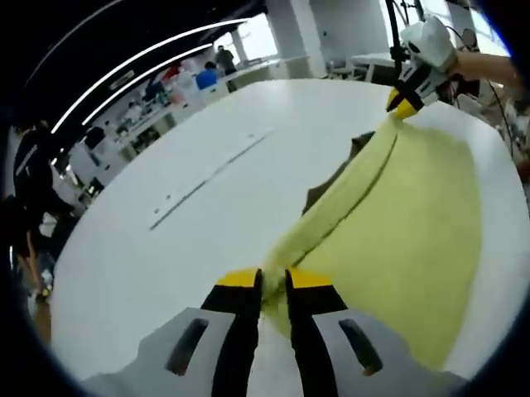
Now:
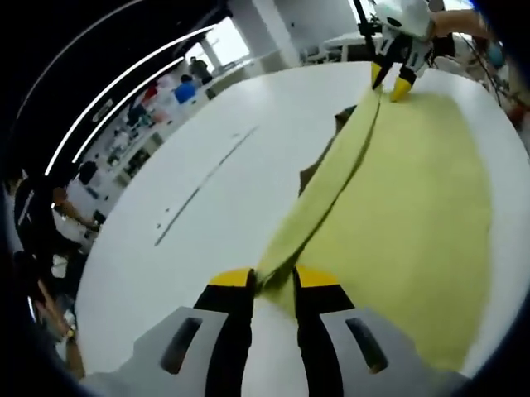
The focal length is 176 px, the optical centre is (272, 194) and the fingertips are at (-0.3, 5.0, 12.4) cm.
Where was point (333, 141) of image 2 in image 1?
[346, 166]
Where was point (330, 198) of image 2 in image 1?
[335, 218]
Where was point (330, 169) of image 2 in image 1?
[339, 193]
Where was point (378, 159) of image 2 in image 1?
[386, 191]
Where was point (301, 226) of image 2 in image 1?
[304, 239]
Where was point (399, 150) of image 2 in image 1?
[407, 188]
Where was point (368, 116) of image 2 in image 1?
[384, 146]
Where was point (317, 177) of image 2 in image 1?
[325, 199]
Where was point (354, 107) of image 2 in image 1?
[372, 134]
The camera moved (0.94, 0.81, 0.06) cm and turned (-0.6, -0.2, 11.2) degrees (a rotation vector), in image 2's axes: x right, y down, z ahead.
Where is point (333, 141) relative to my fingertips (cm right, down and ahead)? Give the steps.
Match in image 1: (346, 166)
Lens distortion: small
With the camera's turn undone = (346, 166) rotated by (0.6, 0.2, -11.2) degrees = (340, 150)
Shift in y = 150 - 141 = 9 px, too small to triangulate
Depth: about 20.3 cm
Right of the camera: about 7.6 cm
Down from the camera: about -6.6 cm
From the fingertips = (right, down, depth) - fingertips = (7.6, -6.6, 20.3) - (-0.3, 5.0, 12.4) = (7.9, -11.6, 7.9) cm
Between the fingers? no
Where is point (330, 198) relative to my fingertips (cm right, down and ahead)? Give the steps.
Match in image 1: (335, 218)
Lens distortion: small
With the camera's turn undone = (335, 218) rotated by (0.6, 0.2, -11.2) degrees = (339, 203)
Shift in x = 339 - 330 = 9 px, too small to triangulate
Depth: about 15.2 cm
Right of the camera = (x - centre x) * depth / focal length = (330 - 272) * 15.2 / 176 = 5.0 cm
Down from the camera = (y - centre y) * depth / focal length = (198 - 194) * 15.2 / 176 = 0.3 cm
From the fingertips = (right, down, depth) - fingertips = (5.0, 0.3, 15.2) - (-0.3, 5.0, 12.4) = (5.3, -4.7, 2.8) cm
Between the fingers? no
